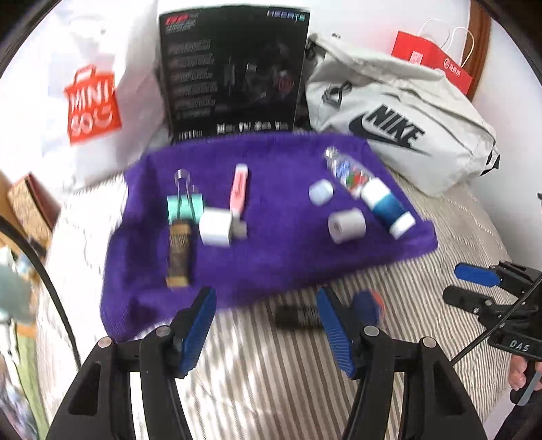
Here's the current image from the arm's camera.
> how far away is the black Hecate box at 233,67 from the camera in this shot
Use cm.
24 centimeters
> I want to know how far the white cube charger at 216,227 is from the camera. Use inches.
8 inches
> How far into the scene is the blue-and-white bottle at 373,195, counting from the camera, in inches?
9 inches
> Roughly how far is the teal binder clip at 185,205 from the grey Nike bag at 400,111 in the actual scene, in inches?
13 inches
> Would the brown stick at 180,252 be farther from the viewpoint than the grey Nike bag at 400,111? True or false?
false
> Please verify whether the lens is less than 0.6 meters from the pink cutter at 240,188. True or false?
true
